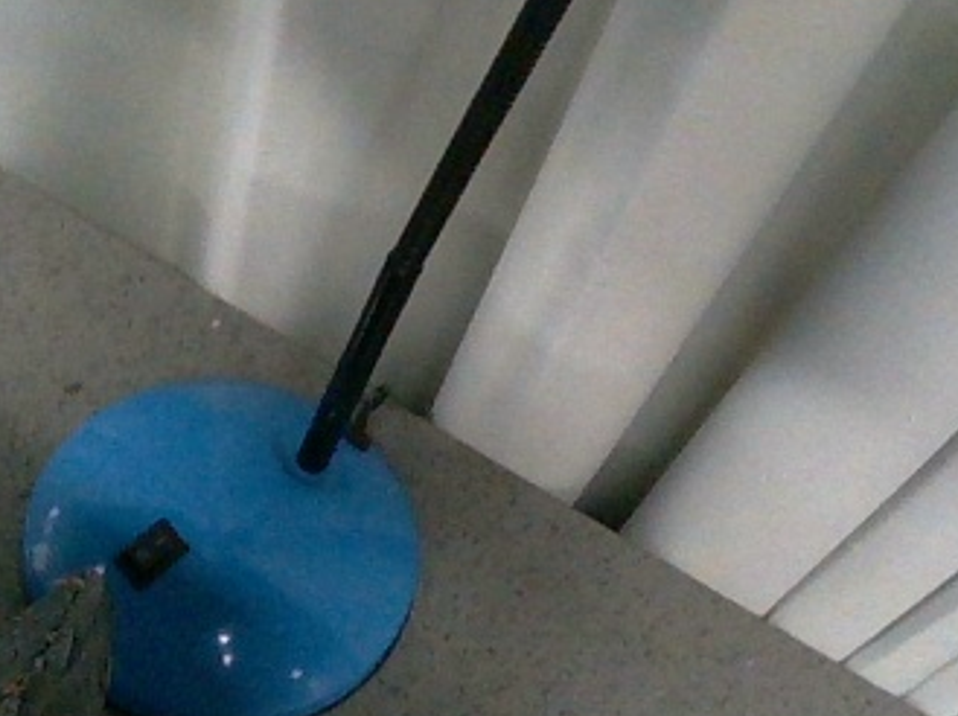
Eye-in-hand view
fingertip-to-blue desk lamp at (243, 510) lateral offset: Left 9.2cm.
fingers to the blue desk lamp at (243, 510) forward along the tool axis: 24.5cm.
